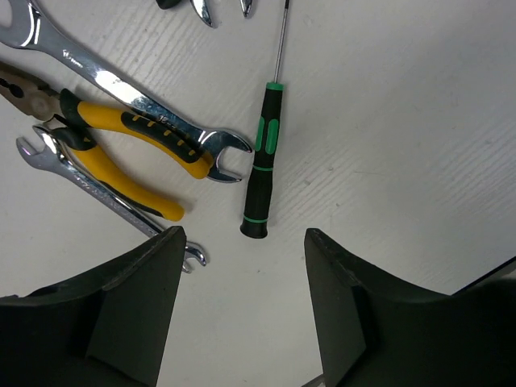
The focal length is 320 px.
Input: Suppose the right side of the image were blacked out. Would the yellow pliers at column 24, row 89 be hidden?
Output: no
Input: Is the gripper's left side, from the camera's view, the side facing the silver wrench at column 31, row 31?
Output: yes
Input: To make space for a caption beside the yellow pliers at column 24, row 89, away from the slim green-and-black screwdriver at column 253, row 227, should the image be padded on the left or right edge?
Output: left
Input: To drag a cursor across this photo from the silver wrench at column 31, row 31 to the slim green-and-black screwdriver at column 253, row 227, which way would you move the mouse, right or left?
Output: right
